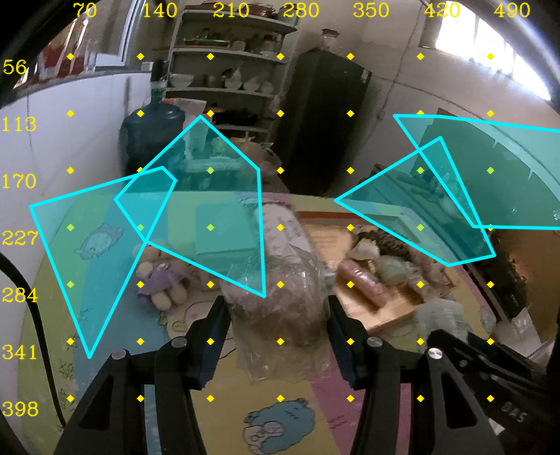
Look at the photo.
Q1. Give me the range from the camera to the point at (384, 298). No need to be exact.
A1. 277 mm

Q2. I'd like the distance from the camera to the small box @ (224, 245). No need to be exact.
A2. 218 mm

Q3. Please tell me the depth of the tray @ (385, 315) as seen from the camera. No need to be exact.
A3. 276 mm

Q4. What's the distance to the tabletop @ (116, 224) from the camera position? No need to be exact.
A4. 283 mm

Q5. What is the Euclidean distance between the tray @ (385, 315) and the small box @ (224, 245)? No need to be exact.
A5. 243 mm

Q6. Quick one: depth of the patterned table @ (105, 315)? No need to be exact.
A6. 181 mm

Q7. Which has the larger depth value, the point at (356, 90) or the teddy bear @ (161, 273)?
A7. The point at (356, 90)

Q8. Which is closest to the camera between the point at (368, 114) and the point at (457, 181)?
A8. The point at (457, 181)

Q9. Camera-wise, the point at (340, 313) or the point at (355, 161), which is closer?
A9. The point at (340, 313)

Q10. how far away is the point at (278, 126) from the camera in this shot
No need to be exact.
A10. 1932 mm

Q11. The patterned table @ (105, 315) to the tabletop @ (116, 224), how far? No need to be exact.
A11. 169 mm

